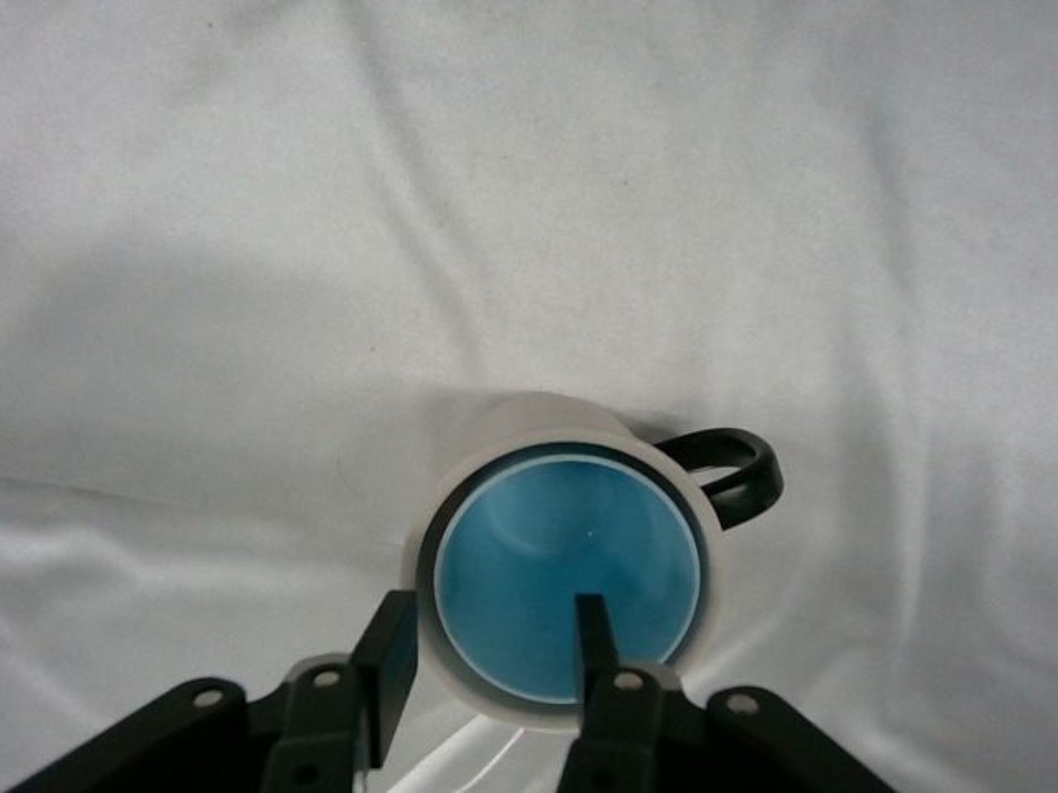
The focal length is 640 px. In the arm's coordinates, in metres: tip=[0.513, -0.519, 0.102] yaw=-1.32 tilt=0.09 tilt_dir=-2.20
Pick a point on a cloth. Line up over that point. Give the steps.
Cloth: pixel (306, 230)
Going straight down, the gripper lands at: (495, 535)
Gap right in the picture ≈ -0.069 m
Gap up in the picture ≈ 0.116 m
Picture right, in the arm's axes = (cos(yaw), sin(yaw)) = (cos(-1.32), sin(-1.32)) = (0.248, -0.969)
Picture up, in the arm's axes = (-sin(yaw), cos(yaw)) = (0.969, 0.248)
Move = gap right × picture right + gap up × picture up = -0.069 × (0.248, -0.969) + 0.116 × (0.969, 0.248) = (0.095, 0.096) m
Goal = tip + move = (0.513, -0.519) + (0.095, 0.096) = (0.608, -0.423) m
Length of the move = √(0.095² + 0.096²) = 0.135 m
Lined up before moving (within 0.02 m)? 0.135 ≥ 0.02, so no
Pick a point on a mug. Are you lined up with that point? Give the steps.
Mug: pixel (556, 508)
Going straight down, the gripper lands at: (495, 535)
Gap right in the picture ≈ 0.023 m
Gap up in the picture ≈ 0.006 m
Picture right, in the arm's axes = (cos(yaw), sin(yaw)) = (cos(-1.32), sin(-1.32)) = (0.248, -0.969)
Picture up, in the arm's axes = (-sin(yaw), cos(yaw)) = (0.969, 0.248)
Move = gap right × picture right + gap up × picture up = 0.023 × (0.248, -0.969) + 0.006 × (0.969, 0.248) = (0.012, -0.021) m
Goal = tip + move = (0.513, -0.519) + (0.012, -0.021) = (0.525, -0.540) m
Length of the move = √(0.012² + (-0.021)²) = 0.024 m
Lined up (within 0.02 m)? 0.024 ≥ 0.02, so no
